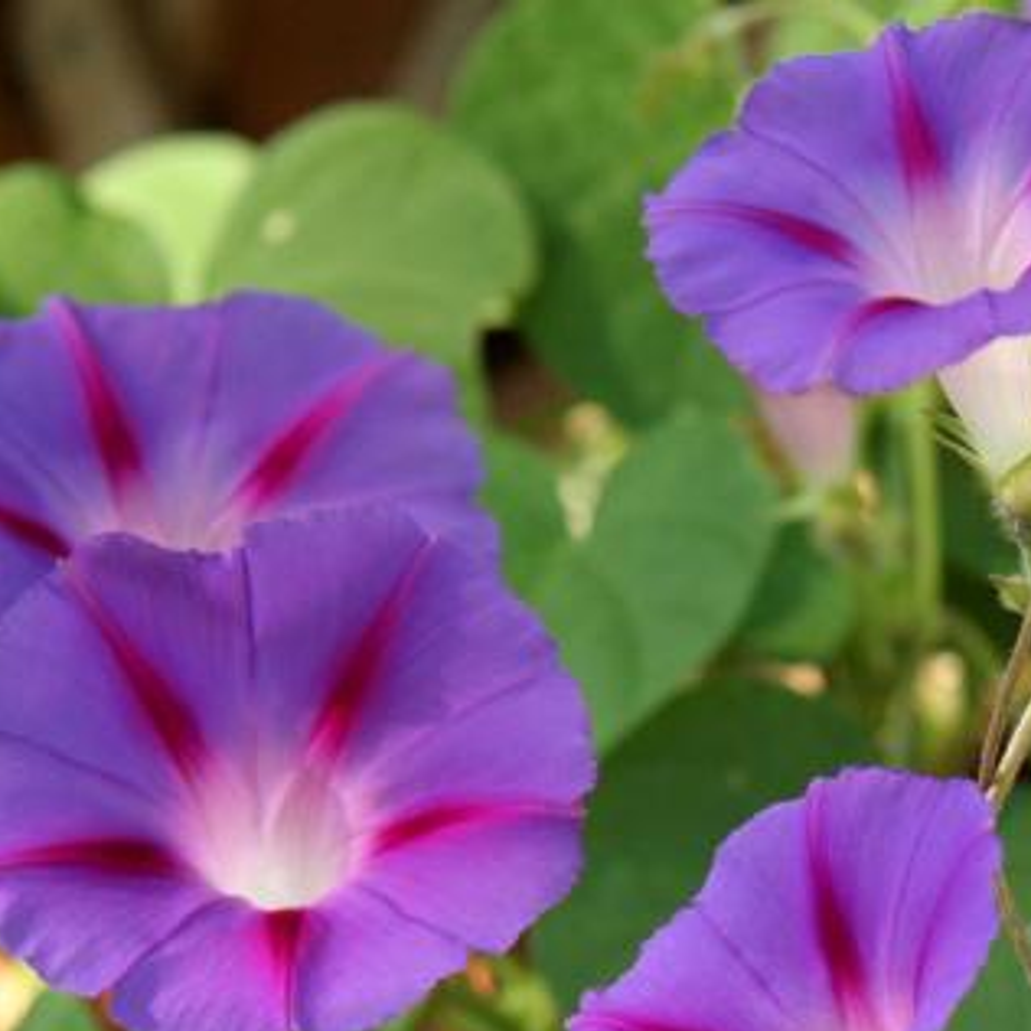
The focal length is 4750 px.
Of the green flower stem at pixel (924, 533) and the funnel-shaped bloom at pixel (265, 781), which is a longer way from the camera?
the green flower stem
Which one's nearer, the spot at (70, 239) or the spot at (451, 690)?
the spot at (451, 690)
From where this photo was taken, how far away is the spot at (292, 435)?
about 20.6 inches
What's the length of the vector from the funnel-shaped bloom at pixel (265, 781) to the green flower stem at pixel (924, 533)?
about 8.1 inches
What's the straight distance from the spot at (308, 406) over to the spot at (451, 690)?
about 2.8 inches
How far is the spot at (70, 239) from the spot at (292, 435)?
about 8.6 inches
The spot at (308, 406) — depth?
about 20.7 inches
